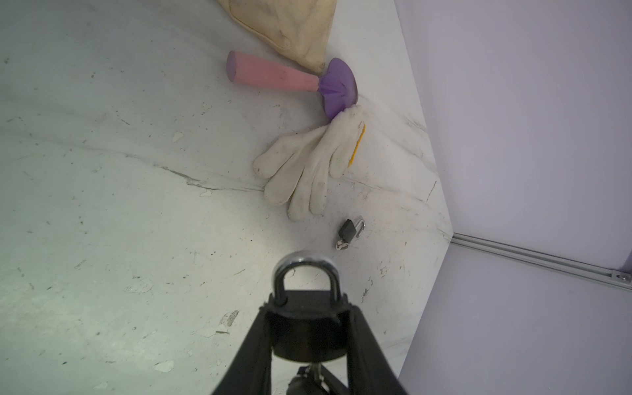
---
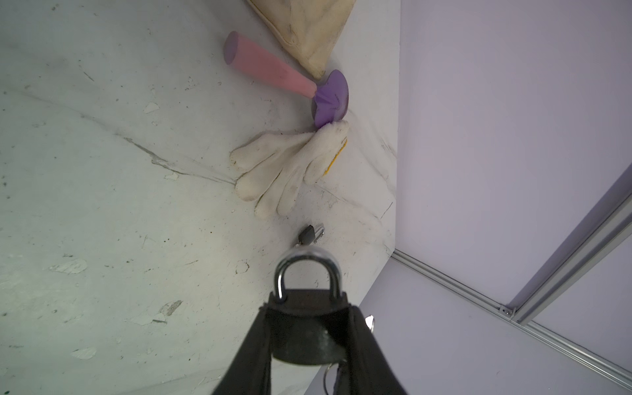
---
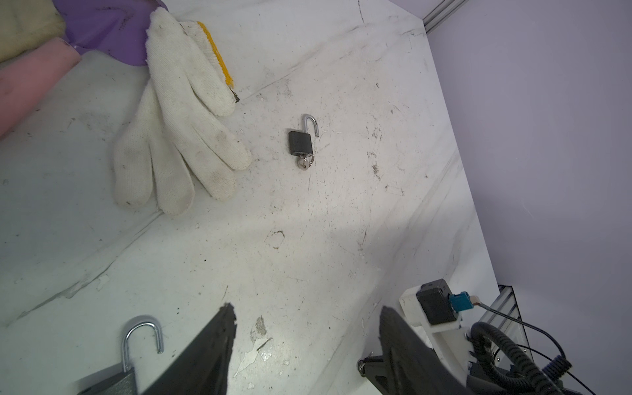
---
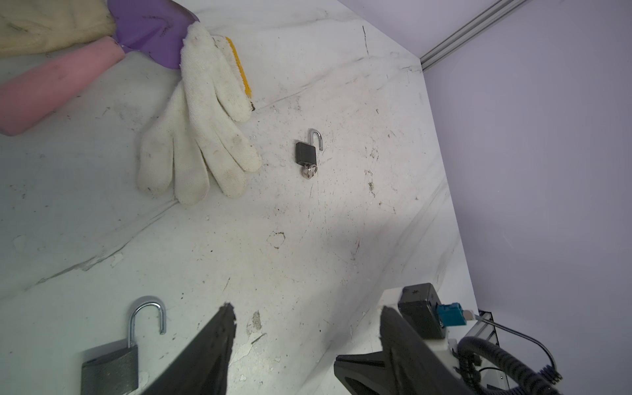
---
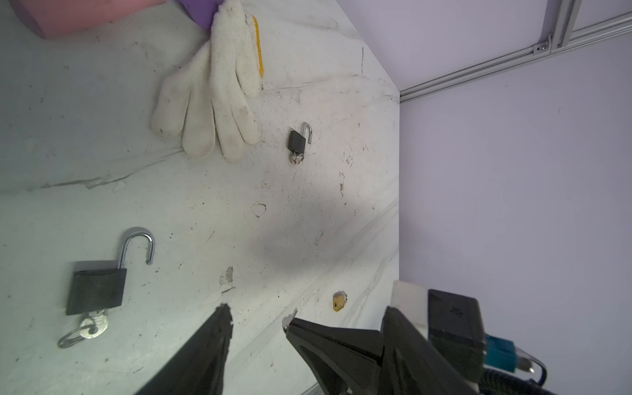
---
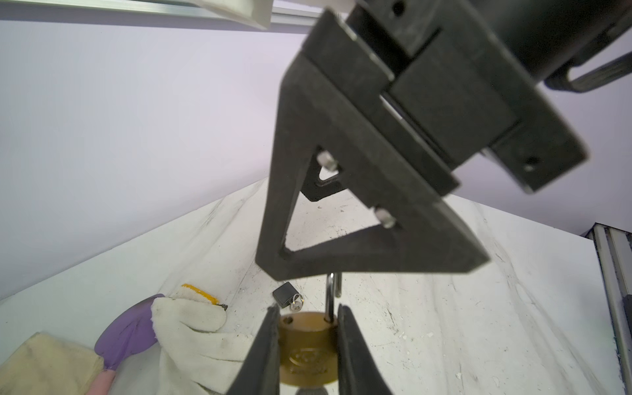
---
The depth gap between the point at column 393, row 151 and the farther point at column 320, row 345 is 2.2 centimeters.
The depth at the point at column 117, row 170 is 43.2 centimeters.
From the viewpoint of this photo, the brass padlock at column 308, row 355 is 7.0 centimeters away.
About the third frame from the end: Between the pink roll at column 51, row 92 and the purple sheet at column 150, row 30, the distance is 9.8 centimeters.
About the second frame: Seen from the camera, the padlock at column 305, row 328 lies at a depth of 8.1 centimeters.
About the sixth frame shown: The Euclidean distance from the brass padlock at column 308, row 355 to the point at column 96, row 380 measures 31.9 centimeters.
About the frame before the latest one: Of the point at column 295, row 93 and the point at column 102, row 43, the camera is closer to the point at column 102, row 43.
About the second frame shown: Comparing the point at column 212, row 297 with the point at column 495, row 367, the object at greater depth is the point at column 495, row 367.
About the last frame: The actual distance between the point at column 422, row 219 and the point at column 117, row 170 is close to 55.4 centimeters.
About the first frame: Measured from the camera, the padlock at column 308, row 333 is 8.3 centimeters away.
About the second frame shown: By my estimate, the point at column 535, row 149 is 39.6 centimeters from the camera.
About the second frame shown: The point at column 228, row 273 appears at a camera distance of 28.8 centimeters.
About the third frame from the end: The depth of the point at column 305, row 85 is 35.9 centimeters.
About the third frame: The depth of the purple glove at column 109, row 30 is 18.8 centimeters.
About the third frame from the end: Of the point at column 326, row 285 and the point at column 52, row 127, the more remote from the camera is the point at column 326, row 285.
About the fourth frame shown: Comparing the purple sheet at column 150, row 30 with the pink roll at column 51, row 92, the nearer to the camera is the pink roll.
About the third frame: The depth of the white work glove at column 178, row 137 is 20.5 centimeters.
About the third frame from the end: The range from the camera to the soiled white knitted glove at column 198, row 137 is 22.5 centimeters.
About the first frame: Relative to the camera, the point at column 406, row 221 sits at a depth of 52.4 centimeters.
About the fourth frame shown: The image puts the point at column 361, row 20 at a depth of 51.5 centimeters.
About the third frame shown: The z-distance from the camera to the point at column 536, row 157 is 51.0 centimeters.
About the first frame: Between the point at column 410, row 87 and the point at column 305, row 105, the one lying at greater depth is the point at column 410, row 87.
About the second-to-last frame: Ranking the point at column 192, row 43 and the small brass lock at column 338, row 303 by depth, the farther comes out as the small brass lock at column 338, row 303.
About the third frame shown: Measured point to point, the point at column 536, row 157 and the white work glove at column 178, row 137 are 71.2 centimeters apart.
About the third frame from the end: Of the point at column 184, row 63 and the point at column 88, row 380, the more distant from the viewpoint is the point at column 184, row 63.
